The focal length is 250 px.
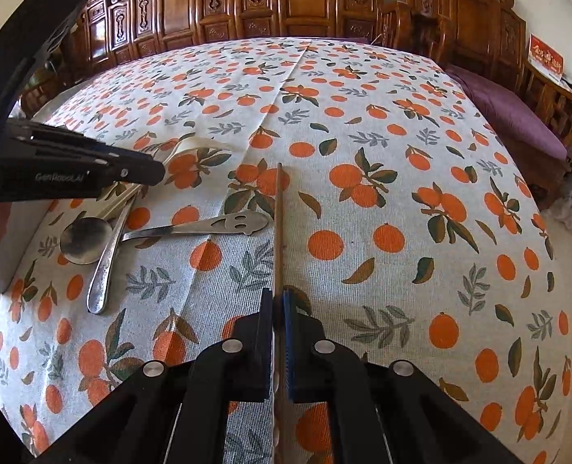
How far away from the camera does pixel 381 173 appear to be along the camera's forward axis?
0.604 feet

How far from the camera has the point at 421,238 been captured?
149 mm

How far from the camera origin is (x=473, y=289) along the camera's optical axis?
0.12 metres

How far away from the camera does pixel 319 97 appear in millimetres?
262

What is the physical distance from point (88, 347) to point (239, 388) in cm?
12.3

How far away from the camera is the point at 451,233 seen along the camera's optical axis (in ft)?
0.49

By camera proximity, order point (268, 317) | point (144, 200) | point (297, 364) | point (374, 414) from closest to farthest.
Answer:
point (374, 414)
point (297, 364)
point (268, 317)
point (144, 200)

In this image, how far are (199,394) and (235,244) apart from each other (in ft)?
0.34

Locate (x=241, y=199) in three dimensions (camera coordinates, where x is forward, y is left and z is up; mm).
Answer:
(173, 31, 23)

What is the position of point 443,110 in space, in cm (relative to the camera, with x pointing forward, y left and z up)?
(25.8, -21.1, 16.2)

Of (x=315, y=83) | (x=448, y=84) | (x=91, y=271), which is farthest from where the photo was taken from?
(x=448, y=84)

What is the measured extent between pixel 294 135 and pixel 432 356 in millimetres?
201

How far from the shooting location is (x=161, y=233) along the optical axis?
0.513ft

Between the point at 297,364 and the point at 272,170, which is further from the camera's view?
the point at 272,170

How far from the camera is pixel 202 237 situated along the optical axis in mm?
155

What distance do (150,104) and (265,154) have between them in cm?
23.5

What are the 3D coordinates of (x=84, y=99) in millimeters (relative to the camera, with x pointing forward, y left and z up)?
(412, 497, 336)

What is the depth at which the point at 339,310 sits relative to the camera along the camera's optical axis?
0.13 meters

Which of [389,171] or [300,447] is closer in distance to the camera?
[300,447]

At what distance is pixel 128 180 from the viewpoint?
141 mm

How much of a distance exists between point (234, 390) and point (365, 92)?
328 millimetres

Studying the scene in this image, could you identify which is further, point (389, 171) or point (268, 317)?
point (389, 171)
